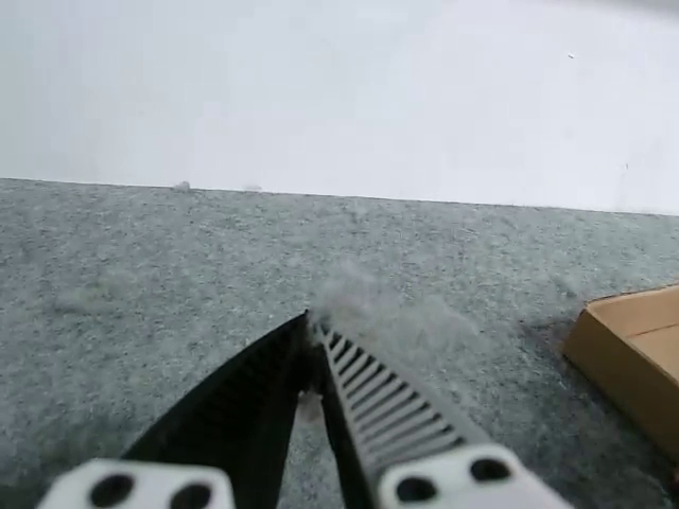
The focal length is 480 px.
1. How far into the scene is the point at (x=12, y=164), counting from the camera? Reply in plain English.
39.5 centimetres from the camera.
2. Need the camera-distance difference: the point at (x=612, y=127) minus the point at (x=435, y=242). Reply in plain English.
Around 6.3 centimetres deeper.
3. Which has the lower depth value, the point at (x=511, y=411) or the point at (x=344, y=137)? Reply in plain English.
The point at (x=511, y=411), by the look of it.
4. How distant is the point at (x=435, y=242) from the point at (x=511, y=411)? Reply in plain English.
Best guess: 17.6 centimetres.
